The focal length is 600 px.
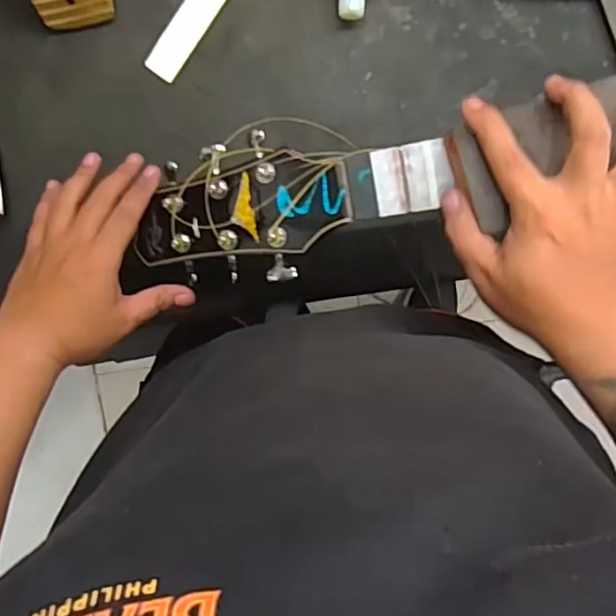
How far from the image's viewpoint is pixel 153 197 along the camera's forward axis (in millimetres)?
434

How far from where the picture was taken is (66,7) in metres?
0.45

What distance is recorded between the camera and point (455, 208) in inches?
15.19

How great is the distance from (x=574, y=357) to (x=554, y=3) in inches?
12.19

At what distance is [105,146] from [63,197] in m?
0.07

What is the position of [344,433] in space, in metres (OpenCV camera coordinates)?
(0.013, 0.047, 0.229)

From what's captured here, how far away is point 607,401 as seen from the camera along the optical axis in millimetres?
353

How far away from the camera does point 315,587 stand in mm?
159

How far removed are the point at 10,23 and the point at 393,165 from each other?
337 mm

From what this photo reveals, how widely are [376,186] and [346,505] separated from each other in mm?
256

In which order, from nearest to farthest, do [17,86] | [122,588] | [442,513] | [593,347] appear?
[122,588]
[442,513]
[593,347]
[17,86]

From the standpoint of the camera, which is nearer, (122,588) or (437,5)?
(122,588)

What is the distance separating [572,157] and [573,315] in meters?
0.09

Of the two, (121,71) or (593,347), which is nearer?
(593,347)

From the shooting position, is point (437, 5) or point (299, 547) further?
point (437, 5)

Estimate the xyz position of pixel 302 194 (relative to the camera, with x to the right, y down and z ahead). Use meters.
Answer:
(-0.005, -0.078, 0.413)

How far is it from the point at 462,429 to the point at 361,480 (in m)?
0.06

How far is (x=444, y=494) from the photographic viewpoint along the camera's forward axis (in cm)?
20.5

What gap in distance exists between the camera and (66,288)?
1.333ft

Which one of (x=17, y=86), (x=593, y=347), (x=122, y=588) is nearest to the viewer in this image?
(x=122, y=588)

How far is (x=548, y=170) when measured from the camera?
0.37m

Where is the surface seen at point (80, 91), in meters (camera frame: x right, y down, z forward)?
(-0.190, -0.180, 0.482)

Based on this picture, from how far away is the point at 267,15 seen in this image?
484 mm
